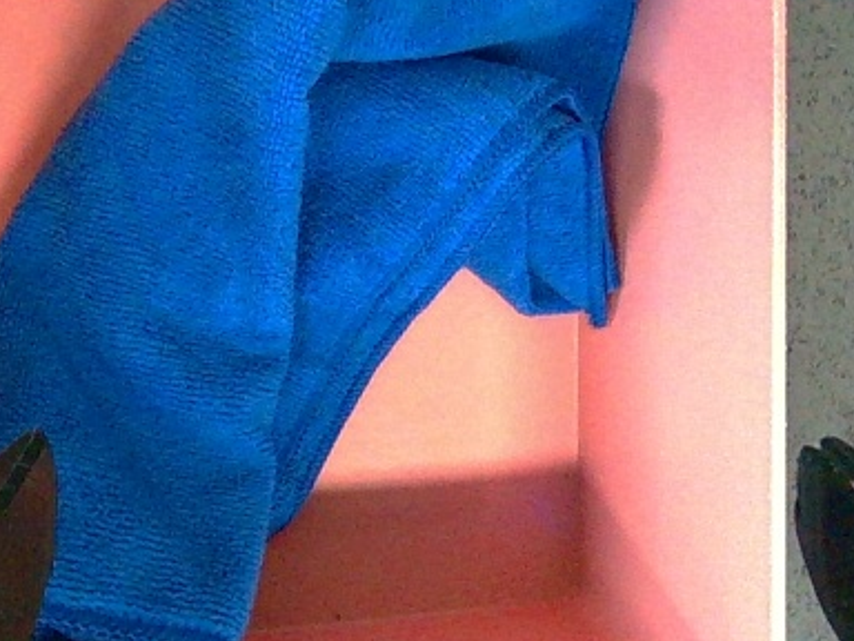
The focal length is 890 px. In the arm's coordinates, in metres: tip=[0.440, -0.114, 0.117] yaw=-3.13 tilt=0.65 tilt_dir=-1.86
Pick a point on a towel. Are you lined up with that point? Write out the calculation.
Towel: at (361, 116)
Where the gripper would land if it went straight down: (231, 383)
Error right in the image: about 0.037 m
Error up in the image: about 0.084 m
Image right, in the arm's axes = (cos(yaw), sin(yaw)) = (cos(-3.13), sin(-3.13)) = (-1.000, -0.012)
Image up, in the arm's axes = (-sin(yaw), cos(yaw)) = (0.012, -1.000)
Move = error right * image right + error up * image up = 0.037 * (-1.000, -0.012) + 0.084 * (0.012, -1.000) = (-0.036, -0.084) m
Target = tip + move = (0.440, -0.114) + (-0.036, -0.084) = (0.404, -0.198) m
Length of the move = sqrt((-0.036)^2 + (-0.084)^2) = 0.091 m
Lined up (within 0.02 m)? 0.091 >= 0.02, so no
